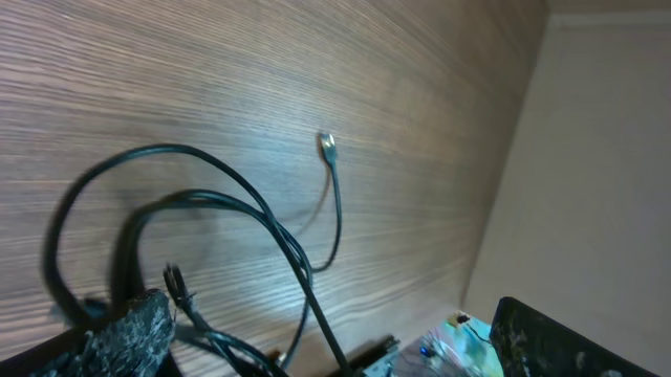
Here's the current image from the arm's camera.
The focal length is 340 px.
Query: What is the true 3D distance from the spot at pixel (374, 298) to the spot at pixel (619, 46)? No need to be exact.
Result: 73 centimeters
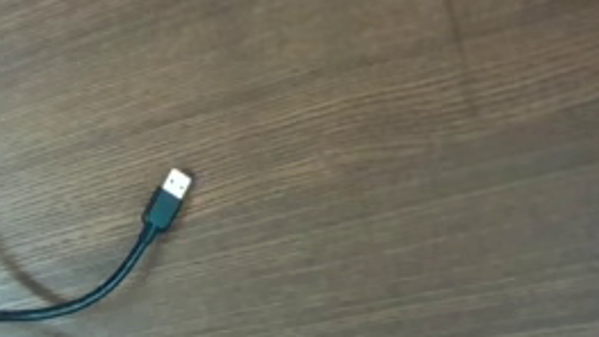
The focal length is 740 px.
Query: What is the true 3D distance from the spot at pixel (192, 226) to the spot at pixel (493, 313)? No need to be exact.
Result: 15 centimeters
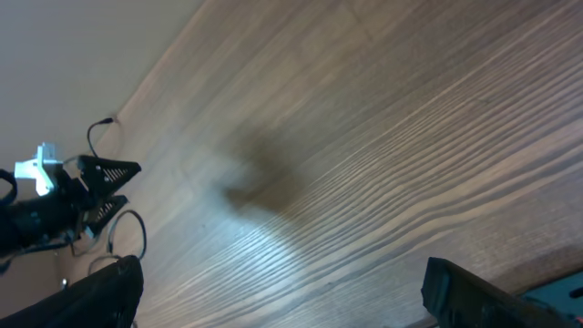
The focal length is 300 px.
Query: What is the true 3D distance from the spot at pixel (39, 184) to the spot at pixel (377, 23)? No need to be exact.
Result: 52 centimeters
